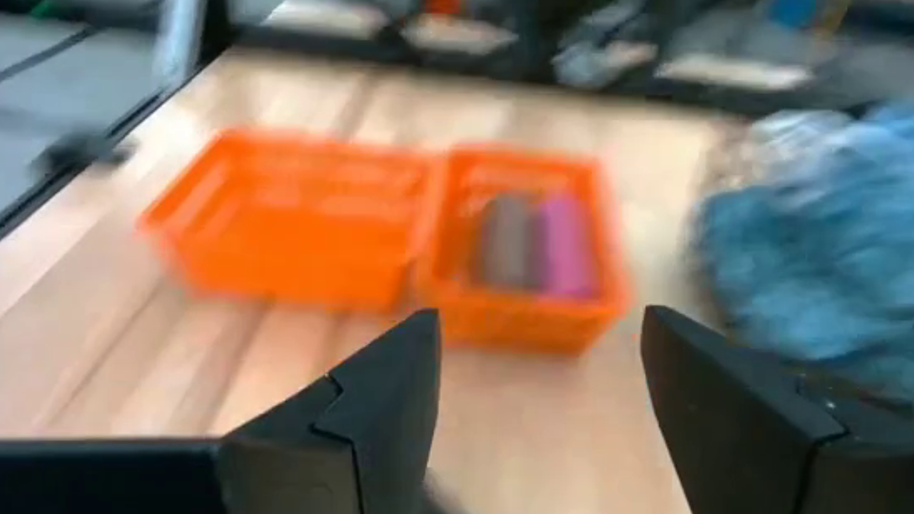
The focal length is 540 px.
What's the horizontal offset of the orange baskets at column 382, row 234 from the tool tip in this view?
Options: left: 9 centimetres | right: 9 centimetres
=> left: 9 centimetres
Along the line the hand is pointing, how far ahead of the fingertips does the orange baskets at column 382, row 234 lie?
Options: 55 centimetres | 39 centimetres | 27 centimetres | 19 centimetres
=> 27 centimetres
The blue pouch at column 861, row 251: left or right of the hand?
Options: left | right
=> right
How far past the fingertips, in the pointing direction, is the blue pouch at column 861, row 251?
Options: 22 centimetres | 11 centimetres
=> 22 centimetres
